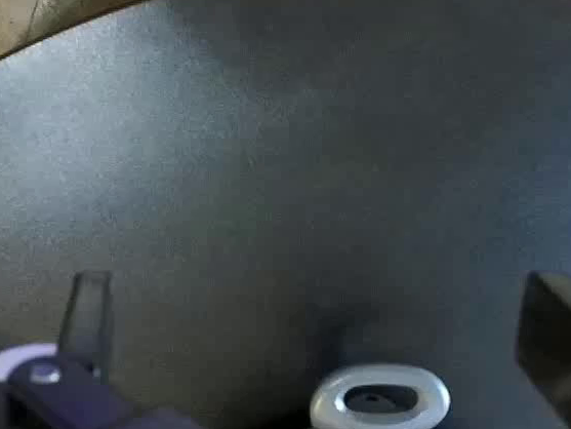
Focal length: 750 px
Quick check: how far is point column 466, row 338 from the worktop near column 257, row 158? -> 194 millimeters
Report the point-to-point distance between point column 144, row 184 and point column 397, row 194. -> 160 millimeters
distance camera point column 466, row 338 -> 533 millimeters
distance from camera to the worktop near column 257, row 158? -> 468 millimeters
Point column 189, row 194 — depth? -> 469 millimeters
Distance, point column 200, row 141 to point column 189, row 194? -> 35 millimeters
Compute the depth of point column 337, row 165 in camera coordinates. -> 478 millimeters
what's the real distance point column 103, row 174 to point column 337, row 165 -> 146 millimeters
